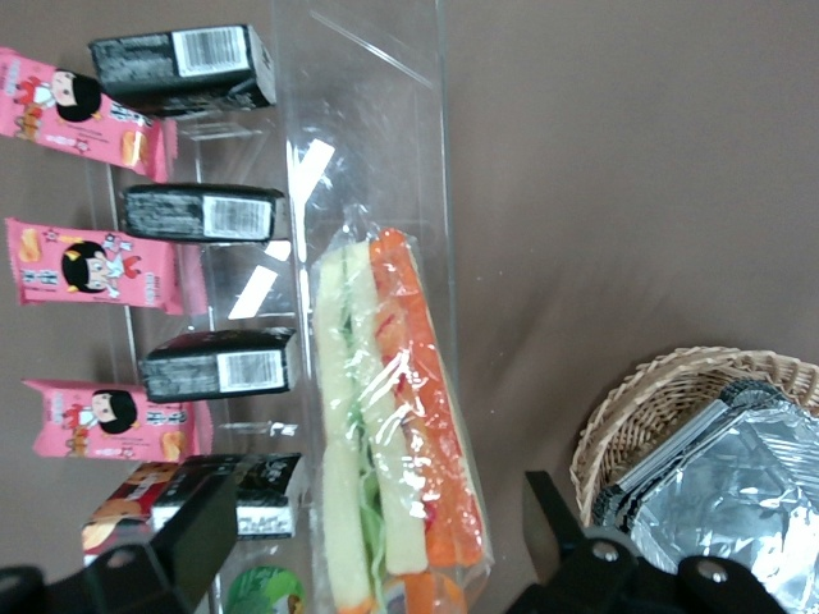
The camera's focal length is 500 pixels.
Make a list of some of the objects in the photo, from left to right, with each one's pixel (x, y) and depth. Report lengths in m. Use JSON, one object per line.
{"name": "pink snack packet", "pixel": [42, 104], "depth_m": 0.298}
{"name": "pink snack packet", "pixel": [49, 264], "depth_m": 0.311}
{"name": "pink snack packet", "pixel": [85, 420], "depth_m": 0.327}
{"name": "red snack box", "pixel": [123, 518], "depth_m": 0.296}
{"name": "black box", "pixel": [177, 212], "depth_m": 0.237}
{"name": "black box", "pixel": [222, 68], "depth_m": 0.228}
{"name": "black box", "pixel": [223, 363], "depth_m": 0.250}
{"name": "black box", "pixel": [271, 489], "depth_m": 0.268}
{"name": "clear plastic tray", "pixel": [320, 26], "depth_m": 0.358}
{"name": "wrapped sandwich", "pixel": [403, 518], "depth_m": 0.155}
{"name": "wicker basket", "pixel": [666, 390], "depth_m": 0.398}
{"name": "silver foil packet", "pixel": [745, 490], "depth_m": 0.364}

